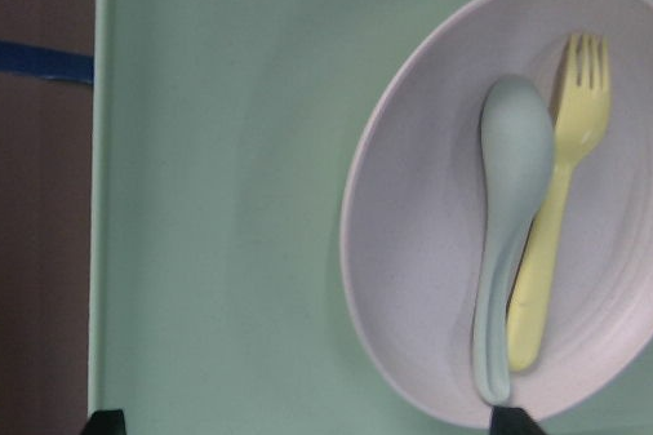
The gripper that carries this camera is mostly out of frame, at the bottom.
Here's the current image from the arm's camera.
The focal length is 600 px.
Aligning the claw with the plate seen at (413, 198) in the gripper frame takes 2.0 in right and 2.0 in up.
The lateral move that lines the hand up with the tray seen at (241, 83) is 0.8 in left.
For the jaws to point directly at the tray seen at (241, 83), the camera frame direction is up.
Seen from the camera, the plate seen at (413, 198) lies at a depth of 10.3 in.
